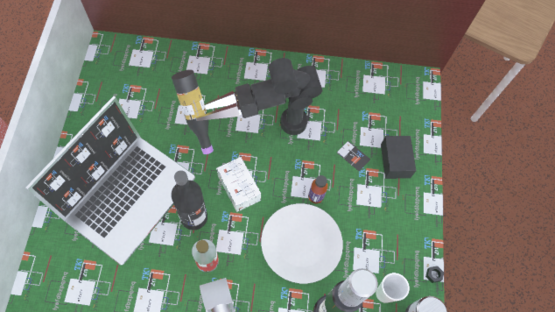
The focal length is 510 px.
Operator: How much depth separates the can at pixel (357, 287) from the box at pixel (239, 184)? Reply in plain English.
Robot: The gap is 0.45 m.
Operator: Say which is nearer to the lens: the surface at (51, 194) or the surface at (471, 294). Reply in plain English.
Robot: The surface at (51, 194) is in front.
Operator: Let me know the depth of the surface at (246, 101). Reply in plain English.
Robot: The depth is 1.30 m.
Operator: Where along the depth axis is the bottle at pixel (193, 106), counting from the camera? Reply in plain English.
Robot: 1.31 m, roughly.
